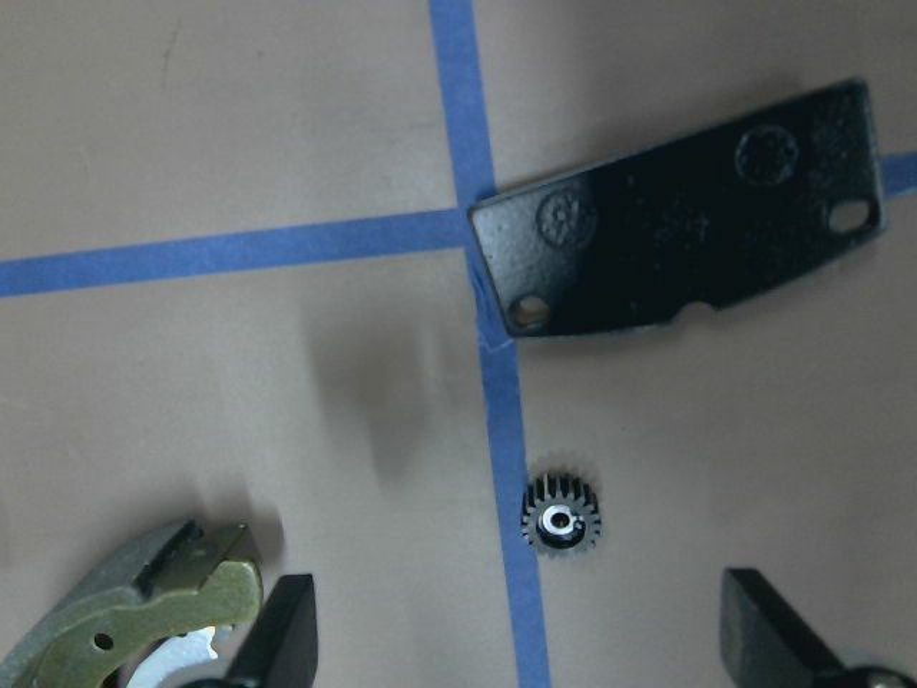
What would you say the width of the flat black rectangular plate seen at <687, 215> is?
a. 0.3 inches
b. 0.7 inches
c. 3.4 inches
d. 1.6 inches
d
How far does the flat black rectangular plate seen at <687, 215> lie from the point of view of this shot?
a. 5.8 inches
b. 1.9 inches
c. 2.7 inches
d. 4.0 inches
a
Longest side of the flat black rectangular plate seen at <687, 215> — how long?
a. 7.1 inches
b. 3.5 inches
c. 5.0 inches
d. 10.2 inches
b
